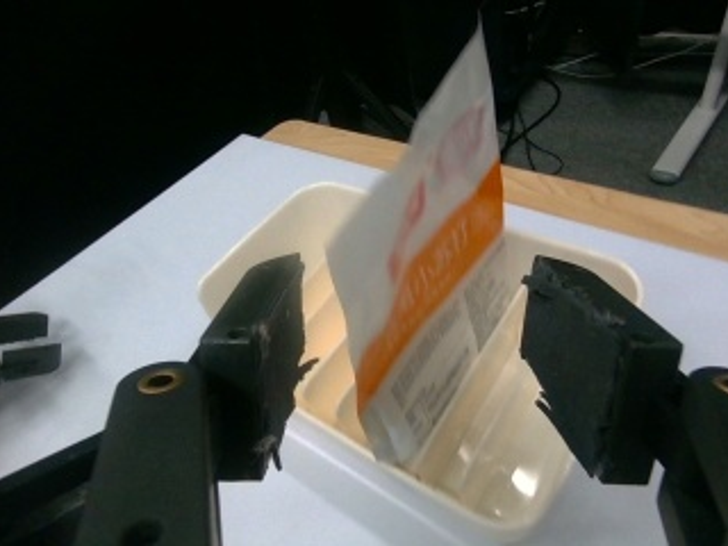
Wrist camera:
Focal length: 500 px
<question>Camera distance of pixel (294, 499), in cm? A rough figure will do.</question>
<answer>30 centimetres, roughly.</answer>
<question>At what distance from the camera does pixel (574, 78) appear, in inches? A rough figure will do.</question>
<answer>Looks like 74 inches.</answer>
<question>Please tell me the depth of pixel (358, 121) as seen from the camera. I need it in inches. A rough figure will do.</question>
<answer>Roughly 65 inches from the viewpoint.</answer>
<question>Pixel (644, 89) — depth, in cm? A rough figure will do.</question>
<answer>The depth is 175 centimetres.</answer>
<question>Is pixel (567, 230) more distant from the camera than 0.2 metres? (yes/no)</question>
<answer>yes</answer>
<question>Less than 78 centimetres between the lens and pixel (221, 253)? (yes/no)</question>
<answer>yes</answer>
